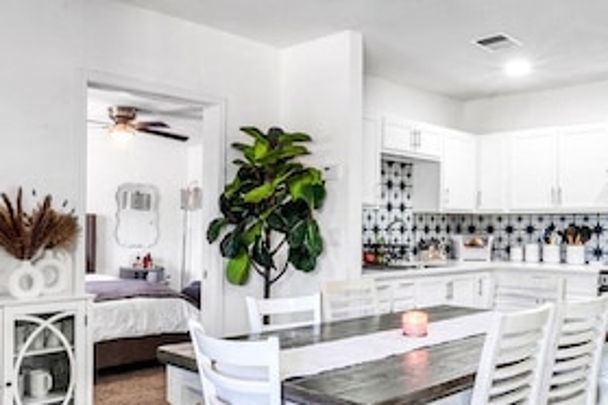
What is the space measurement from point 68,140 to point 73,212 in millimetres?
402

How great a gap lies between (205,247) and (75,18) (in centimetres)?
168

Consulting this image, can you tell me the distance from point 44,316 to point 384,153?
3.13 m

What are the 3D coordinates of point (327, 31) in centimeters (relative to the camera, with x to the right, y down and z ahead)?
(15, -116, 435)

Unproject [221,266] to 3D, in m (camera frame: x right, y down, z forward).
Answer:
(-0.59, 0.45, 4.37)

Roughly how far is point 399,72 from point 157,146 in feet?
12.7

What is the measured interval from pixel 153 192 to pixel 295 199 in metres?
4.32

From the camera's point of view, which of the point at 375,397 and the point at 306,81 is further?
the point at 306,81

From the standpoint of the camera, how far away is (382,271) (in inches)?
192

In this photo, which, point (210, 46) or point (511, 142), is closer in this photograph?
point (210, 46)

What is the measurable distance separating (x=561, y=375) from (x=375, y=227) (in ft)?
11.1

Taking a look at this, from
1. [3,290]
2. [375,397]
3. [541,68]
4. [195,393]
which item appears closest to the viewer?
[375,397]

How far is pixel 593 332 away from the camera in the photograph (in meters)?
2.53

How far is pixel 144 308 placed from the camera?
520cm

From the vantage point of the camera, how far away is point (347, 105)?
14.2 feet

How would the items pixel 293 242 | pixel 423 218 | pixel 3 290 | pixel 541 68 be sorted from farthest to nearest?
pixel 423 218 > pixel 541 68 > pixel 293 242 > pixel 3 290

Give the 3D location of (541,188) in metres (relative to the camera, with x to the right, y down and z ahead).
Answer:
(2.13, -0.12, 5.80)

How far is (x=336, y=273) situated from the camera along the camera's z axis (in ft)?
14.1

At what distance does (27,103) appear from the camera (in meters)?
3.31

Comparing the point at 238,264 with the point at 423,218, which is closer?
the point at 238,264

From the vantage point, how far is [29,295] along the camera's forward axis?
9.84ft

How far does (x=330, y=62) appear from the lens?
4444mm

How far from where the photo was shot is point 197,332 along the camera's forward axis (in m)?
1.93
